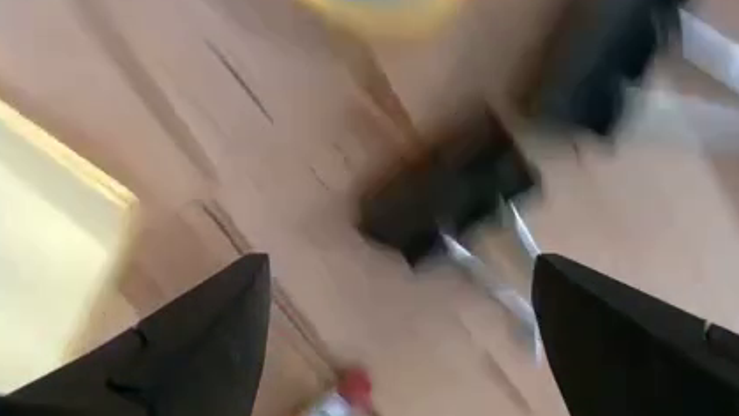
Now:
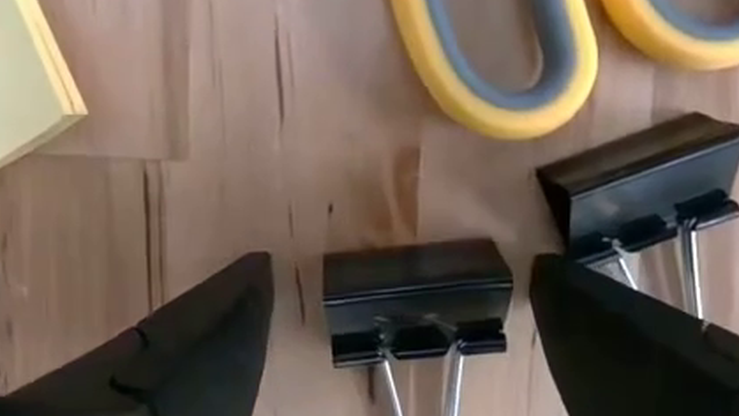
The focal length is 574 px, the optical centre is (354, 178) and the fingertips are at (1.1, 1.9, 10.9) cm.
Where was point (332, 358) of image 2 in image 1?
[411, 268]
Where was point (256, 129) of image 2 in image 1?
[255, 131]
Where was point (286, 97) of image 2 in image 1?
[259, 97]
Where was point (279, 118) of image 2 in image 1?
[265, 116]
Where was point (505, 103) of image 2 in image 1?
out of view
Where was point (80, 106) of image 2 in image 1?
[133, 195]
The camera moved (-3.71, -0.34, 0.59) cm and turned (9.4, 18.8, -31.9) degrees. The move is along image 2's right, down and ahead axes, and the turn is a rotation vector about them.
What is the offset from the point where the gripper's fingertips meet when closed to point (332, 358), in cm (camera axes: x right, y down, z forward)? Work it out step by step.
Same point in image 1: (411, 268)
Lens distortion: small
Without the rotation = (411, 268) rotated by (-9.4, -18.8, 31.9) degrees = (139, 333)
Shift in x = 139 - 332 = -193 px
Pixels from centre = 139 - 354 = -215 px
Depth = (focal length * move right - pixels from centre * move ahead) / shift = (574 * (-3.71) - (-215) * 0.59) / (-193) = (-2129.54 - (-126.85)) / (-193) = -2002.69 / (-193) = 10.4 cm
Right of the camera = (x - centre x) * depth / focal length = (332 - 354) * 10.4 / 574 = -0.4 cm
Down from the camera = (y - centre y) * depth / focal length = (358 - 178) * 10.4 / 574 = 3.3 cm
From the fingertips = (right, down, depth) - fingertips = (-0.4, 3.3, 10.4) - (1.1, 1.9, 10.9) = (-1.5, 1.4, -0.5) cm
Is that point where the fingertips would close? maybe
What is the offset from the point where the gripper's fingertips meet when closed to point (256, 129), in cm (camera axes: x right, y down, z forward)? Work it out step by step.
Same point in image 1: (255, 131)
Lens distortion: small
Without the rotation = (255, 131) rotated by (-9.4, -18.8, 31.9) degrees = (73, 116)
Shift in x = 73 - 256 = -183 px
Pixels from centre = 73 - 354 = -281 px
Depth = (focal length * move right - pixels from centre * move ahead) / shift = (574 * (-3.71) - (-281) * 0.59) / (-183) = (-2129.54 - (-165.79)) / (-183) = -1963.75 / (-183) = 10.7 cm
Right of the camera = (x - centre x) * depth / focal length = (256 - 354) * 10.7 / 574 = -1.8 cm
Down from the camera = (y - centre y) * depth / focal length = (129 - 178) * 10.7 / 574 = -0.9 cm
From the fingertips = (right, down, depth) - fingertips = (-1.8, -0.9, 10.7) - (1.1, 1.9, 10.9) = (-2.9, -2.8, -0.2) cm
Is that point where the fingertips would close? no
